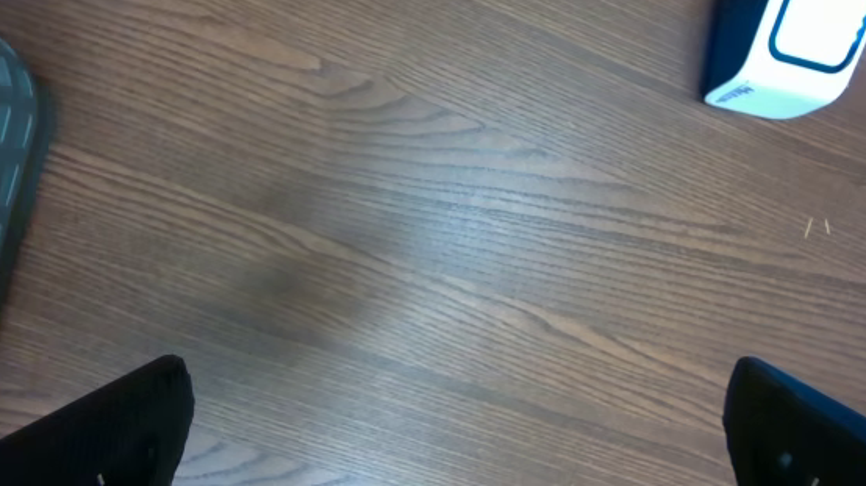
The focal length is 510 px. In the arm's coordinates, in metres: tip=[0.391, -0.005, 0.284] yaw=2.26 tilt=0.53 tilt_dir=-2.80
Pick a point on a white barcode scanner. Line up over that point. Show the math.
White barcode scanner: pixel (801, 2)
Going straight down, the gripper lands at: (372, 264)
Offset right in the picture ≈ 0.295 m
Offset up in the picture ≈ 0.192 m
Picture right, in the arm's axes = (cos(yaw), sin(yaw)) = (cos(2.26), sin(2.26)) = (-0.636, 0.772)
Picture up, in the arm's axes = (-sin(yaw), cos(yaw)) = (-0.772, -0.636)
Move = offset right × picture right + offset up × picture up = 0.295 × (-0.636, 0.772) + 0.192 × (-0.772, -0.636) = (-0.336, 0.106) m
New position = tip + move = (0.391, -0.005) + (-0.336, 0.106) = (0.055, 0.101) m
Distance to move = √((-0.336)² + 0.106²) = 0.352 m
Already lined up (within 0.02 m)? 0.352 ≥ 0.02, so no
